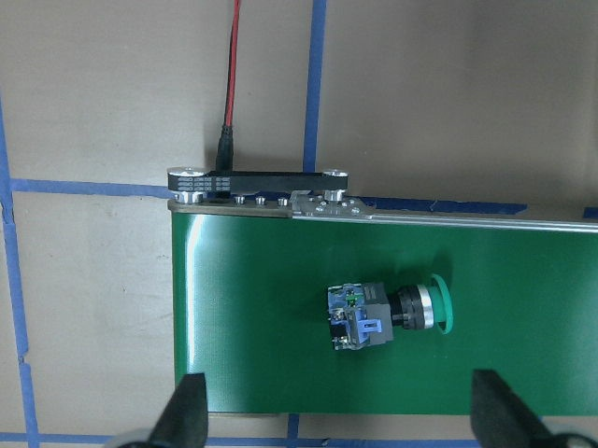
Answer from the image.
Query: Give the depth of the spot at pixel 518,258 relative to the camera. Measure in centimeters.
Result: About 30.2 cm.
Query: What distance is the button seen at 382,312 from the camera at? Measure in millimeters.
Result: About 277 mm.
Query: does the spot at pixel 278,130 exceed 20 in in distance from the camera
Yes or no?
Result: No.
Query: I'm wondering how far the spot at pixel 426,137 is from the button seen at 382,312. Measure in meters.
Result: About 0.153 m.
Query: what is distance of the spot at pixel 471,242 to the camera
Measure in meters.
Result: About 0.297 m.
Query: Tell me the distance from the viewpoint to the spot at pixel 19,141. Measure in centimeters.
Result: About 33.1 cm.
